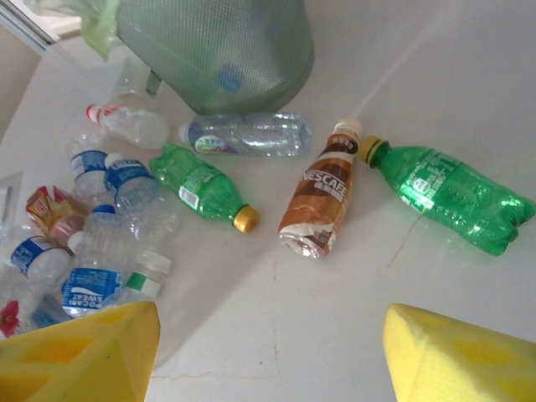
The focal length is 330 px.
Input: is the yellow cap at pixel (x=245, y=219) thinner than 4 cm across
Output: Yes.
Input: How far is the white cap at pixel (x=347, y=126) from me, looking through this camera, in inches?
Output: 14.7 in.
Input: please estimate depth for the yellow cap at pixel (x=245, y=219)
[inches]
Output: 14.8 in.
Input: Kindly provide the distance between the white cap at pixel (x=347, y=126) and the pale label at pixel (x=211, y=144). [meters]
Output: 0.172 m.
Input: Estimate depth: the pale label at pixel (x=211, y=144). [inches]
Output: 16.8 in.
